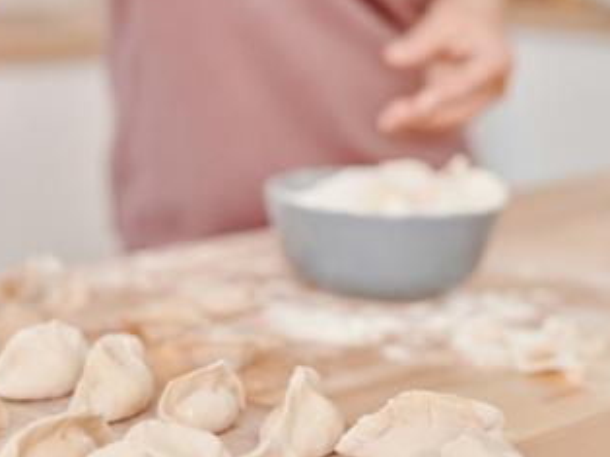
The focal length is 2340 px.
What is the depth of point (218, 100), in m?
1.80
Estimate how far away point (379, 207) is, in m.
1.49
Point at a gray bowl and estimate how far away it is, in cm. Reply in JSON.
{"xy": [373, 244], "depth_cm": 147.6}
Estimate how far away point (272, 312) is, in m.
1.47
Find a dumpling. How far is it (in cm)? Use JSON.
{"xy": [416, 430], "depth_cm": 118.0}
